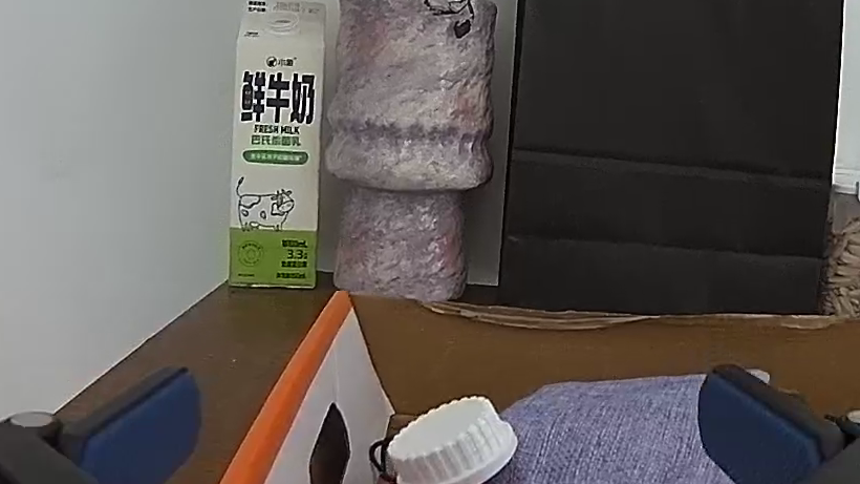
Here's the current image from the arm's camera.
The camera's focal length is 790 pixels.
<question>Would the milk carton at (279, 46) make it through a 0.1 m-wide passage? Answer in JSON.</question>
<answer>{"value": true}</answer>
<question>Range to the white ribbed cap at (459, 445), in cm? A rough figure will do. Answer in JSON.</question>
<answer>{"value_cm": 23}</answer>
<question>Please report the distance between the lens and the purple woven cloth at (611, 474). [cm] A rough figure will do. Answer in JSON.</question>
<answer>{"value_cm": 23}</answer>
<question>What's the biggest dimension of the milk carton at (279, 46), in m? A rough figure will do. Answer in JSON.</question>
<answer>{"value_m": 0.23}</answer>
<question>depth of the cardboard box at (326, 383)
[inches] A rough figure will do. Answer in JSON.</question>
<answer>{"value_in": 12}</answer>
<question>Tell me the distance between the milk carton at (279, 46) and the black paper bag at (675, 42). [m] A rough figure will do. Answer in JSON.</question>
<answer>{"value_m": 0.31}</answer>
